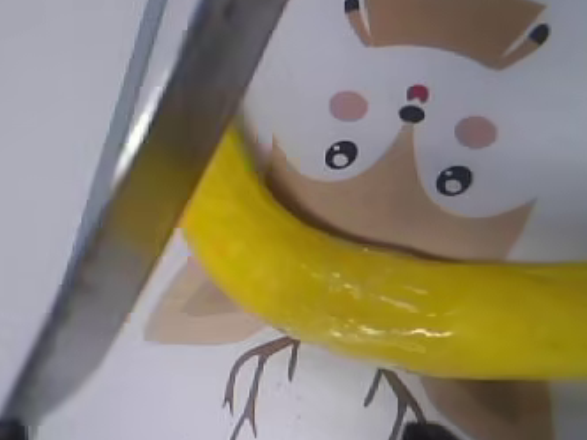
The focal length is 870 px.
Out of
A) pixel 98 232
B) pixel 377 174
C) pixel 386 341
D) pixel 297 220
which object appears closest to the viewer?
pixel 386 341

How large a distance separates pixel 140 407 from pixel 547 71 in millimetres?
178

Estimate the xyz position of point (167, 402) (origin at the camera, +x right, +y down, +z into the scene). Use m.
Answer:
(-0.045, 0.065, 0.305)

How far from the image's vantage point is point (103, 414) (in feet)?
1.02

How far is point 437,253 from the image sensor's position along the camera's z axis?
29.0 cm

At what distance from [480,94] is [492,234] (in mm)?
47

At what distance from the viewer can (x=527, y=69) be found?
0.29 m

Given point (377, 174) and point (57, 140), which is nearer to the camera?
point (377, 174)

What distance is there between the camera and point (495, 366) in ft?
0.82

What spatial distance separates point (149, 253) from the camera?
318mm

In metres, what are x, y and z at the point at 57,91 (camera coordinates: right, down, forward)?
(-0.095, -0.052, 0.345)

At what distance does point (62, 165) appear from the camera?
1.109ft

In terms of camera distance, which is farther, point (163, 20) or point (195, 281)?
point (163, 20)

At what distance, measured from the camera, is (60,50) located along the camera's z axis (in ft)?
1.14

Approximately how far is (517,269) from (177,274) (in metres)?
0.12

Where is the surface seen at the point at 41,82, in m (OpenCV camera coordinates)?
(-0.102, -0.056, 0.348)

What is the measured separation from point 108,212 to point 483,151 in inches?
5.36

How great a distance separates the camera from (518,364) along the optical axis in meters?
0.25

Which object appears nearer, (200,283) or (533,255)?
(533,255)

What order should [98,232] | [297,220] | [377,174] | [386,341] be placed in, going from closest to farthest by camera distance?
1. [386,341]
2. [297,220]
3. [377,174]
4. [98,232]

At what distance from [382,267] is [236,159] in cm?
6.3

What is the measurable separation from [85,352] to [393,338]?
12.4 centimetres

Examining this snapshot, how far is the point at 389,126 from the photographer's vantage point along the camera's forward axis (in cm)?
30.2
